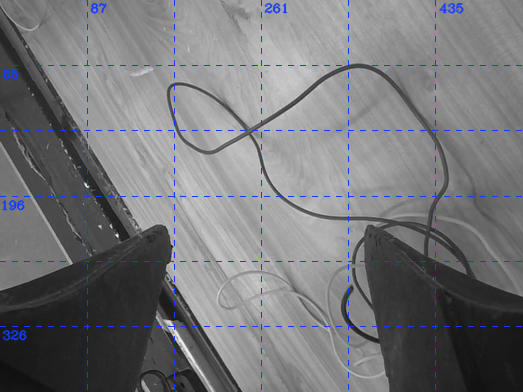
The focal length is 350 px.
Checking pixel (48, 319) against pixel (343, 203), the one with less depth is pixel (48, 319).
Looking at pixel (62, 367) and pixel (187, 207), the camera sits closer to pixel (62, 367).
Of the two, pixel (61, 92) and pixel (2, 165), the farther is pixel (2, 165).
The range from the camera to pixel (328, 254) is 0.21 m.
